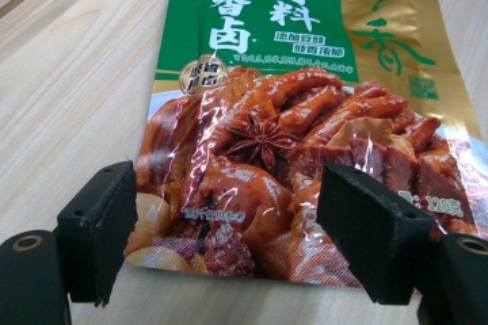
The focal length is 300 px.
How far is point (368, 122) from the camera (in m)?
0.14
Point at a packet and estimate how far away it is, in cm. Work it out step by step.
Pixel: (302, 83)
Opposite edges: (143, 143), (483, 143)
Size in pixels = 483 - 143 = 340 px
Physical size ~ 16.3 cm
Depth = focal length * physical size / size in pixels = 300 * 16.3 / 340 = 14.4 cm
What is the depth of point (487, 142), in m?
0.15
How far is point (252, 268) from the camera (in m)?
0.12
